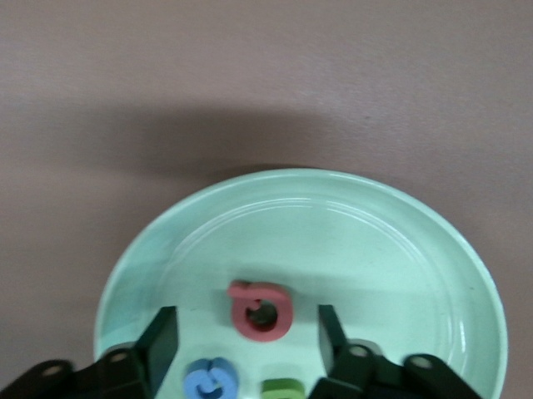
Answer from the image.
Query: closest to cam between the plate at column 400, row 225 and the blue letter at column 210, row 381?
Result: plate
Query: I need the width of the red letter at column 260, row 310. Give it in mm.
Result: 32
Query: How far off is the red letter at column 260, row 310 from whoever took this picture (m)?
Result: 0.173
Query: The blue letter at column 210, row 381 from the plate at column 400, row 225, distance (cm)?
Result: 13.3
